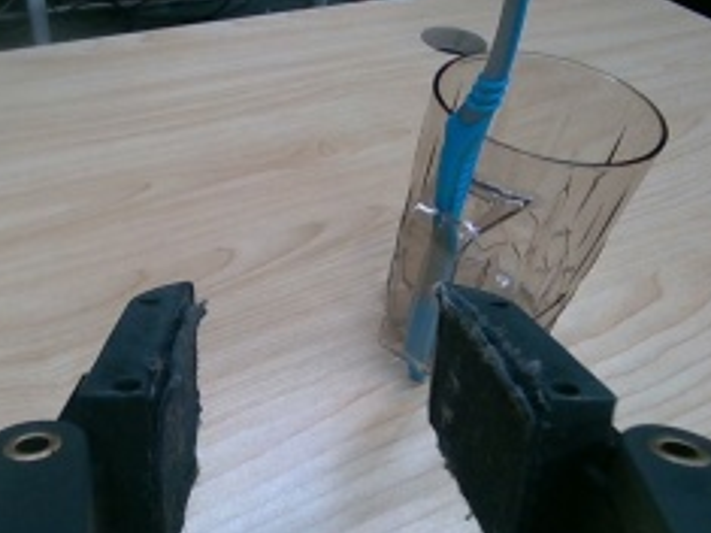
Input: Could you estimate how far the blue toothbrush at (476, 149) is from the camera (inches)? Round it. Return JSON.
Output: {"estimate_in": 8}
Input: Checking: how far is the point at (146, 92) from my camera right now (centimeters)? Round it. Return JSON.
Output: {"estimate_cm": 40}
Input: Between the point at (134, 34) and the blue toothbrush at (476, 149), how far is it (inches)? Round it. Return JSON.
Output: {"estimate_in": 14}
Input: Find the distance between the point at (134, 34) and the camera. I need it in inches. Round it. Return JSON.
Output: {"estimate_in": 18}
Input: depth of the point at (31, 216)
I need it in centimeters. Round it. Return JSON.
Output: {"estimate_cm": 30}
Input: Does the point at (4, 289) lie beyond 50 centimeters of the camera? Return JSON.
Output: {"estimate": false}
